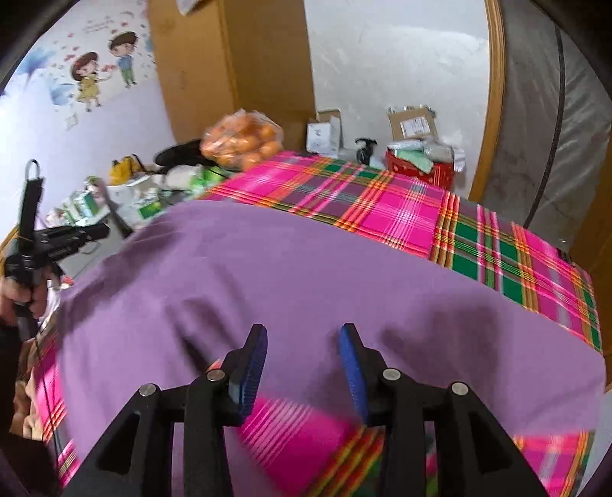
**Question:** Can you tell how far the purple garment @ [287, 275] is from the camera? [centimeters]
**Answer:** 24 cm.

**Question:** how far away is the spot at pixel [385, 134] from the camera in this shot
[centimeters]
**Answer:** 104 cm.

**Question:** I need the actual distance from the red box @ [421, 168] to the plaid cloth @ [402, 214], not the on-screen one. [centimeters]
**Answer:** 64 cm.

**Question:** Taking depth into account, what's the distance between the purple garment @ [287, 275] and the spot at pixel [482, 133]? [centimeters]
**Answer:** 111 cm.

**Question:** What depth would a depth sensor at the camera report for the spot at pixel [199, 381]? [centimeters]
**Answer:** 7 cm.

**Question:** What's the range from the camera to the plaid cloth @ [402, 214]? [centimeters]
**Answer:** 31 cm.

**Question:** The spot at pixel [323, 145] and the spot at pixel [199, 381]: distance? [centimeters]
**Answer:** 131 cm.

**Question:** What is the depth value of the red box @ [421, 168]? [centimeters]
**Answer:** 78 cm.

